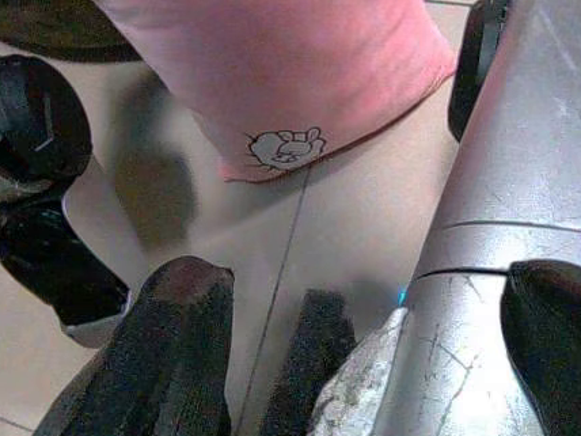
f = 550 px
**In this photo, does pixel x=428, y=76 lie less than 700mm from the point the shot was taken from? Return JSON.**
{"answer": true}

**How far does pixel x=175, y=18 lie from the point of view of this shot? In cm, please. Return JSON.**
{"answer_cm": 37.2}

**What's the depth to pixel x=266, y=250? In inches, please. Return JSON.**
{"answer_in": 21.9}

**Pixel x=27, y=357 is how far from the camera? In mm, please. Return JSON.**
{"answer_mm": 600}

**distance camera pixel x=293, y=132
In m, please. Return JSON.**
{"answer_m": 0.504}

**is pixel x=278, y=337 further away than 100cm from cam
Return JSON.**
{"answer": false}

